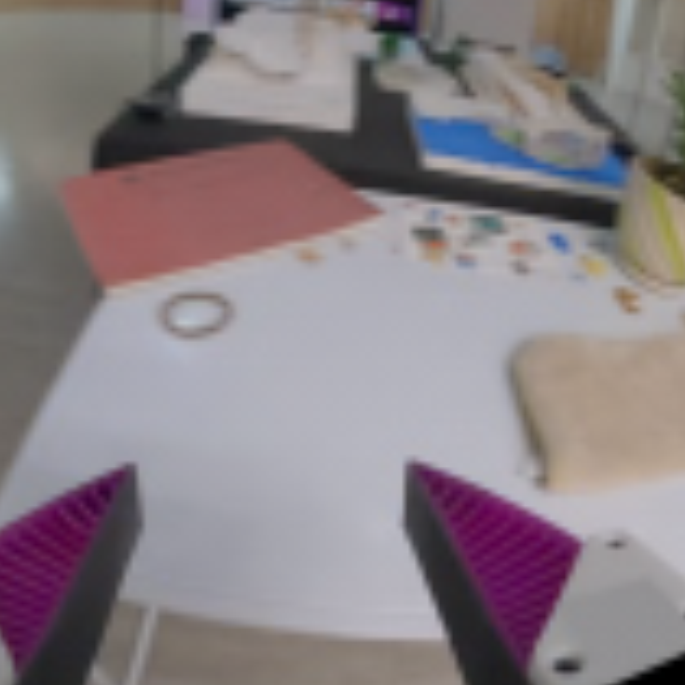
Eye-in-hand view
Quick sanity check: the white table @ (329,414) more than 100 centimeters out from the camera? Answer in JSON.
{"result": false}
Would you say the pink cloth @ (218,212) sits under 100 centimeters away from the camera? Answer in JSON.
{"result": true}
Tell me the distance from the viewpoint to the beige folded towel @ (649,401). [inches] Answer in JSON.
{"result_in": 21}
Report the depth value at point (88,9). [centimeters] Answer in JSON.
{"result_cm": 478}
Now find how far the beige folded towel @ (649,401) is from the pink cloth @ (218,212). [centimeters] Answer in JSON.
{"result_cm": 55}
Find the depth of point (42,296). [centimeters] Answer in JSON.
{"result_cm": 169}
